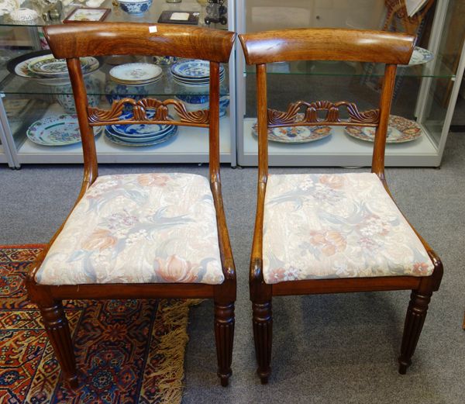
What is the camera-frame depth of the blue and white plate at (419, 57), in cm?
212.5
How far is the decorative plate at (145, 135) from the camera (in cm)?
231.1
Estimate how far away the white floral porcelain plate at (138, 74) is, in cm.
216.8
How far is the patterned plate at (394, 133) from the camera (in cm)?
239.8
